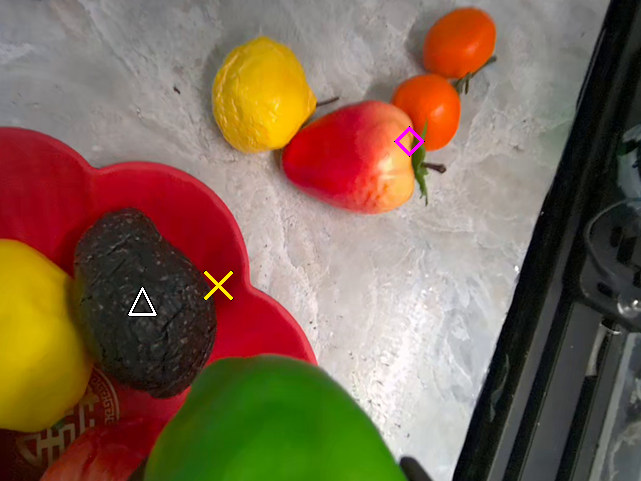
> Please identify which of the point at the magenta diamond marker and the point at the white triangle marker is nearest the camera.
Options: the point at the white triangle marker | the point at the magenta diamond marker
the point at the white triangle marker
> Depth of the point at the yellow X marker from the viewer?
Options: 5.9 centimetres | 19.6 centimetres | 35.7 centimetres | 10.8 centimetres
19.6 centimetres
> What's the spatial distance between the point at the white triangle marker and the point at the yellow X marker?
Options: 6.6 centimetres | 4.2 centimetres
4.2 centimetres
